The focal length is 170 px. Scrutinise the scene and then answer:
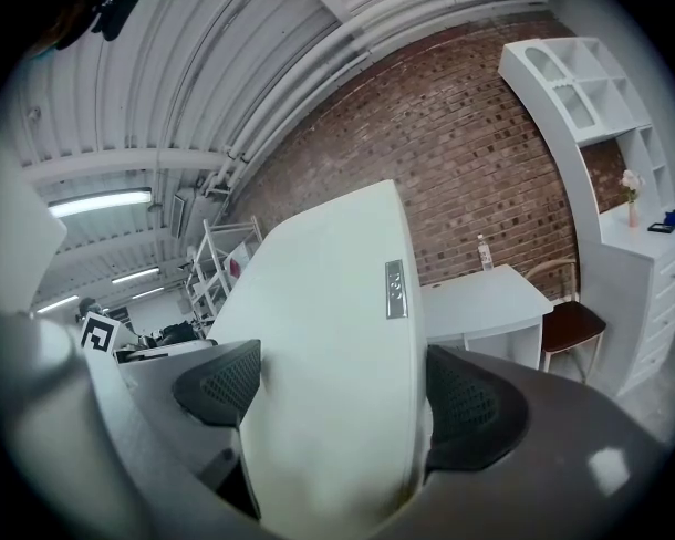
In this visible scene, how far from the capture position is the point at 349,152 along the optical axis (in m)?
1.15

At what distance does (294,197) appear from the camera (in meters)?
1.57

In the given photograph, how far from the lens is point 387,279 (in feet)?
0.30

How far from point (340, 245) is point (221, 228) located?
2102mm

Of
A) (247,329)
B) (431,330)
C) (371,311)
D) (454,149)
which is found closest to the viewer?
(371,311)

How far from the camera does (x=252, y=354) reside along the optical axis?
79 mm

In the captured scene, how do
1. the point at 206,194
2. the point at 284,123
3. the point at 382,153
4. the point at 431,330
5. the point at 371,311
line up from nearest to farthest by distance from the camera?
the point at 371,311
the point at 431,330
the point at 382,153
the point at 284,123
the point at 206,194

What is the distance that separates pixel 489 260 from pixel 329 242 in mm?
1139

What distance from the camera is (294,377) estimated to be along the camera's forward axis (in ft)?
0.26

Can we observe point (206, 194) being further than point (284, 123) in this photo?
Yes

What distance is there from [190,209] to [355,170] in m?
2.51

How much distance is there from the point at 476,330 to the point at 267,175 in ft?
7.37

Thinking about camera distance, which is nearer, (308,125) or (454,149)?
(454,149)

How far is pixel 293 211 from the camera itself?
1620mm

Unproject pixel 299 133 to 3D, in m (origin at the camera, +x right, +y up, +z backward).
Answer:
(-0.382, 1.338, -1.347)

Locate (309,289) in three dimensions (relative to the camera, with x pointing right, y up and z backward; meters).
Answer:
(-0.019, -0.013, -0.111)

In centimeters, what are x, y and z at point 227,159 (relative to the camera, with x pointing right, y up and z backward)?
(-115.0, 113.5, -136.7)

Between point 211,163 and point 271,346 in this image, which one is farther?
point 211,163

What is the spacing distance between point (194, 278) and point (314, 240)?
13.169 feet

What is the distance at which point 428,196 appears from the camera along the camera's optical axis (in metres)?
0.95

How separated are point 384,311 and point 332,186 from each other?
4.699ft

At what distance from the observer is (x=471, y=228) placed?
33.82 inches

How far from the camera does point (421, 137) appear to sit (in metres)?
0.86
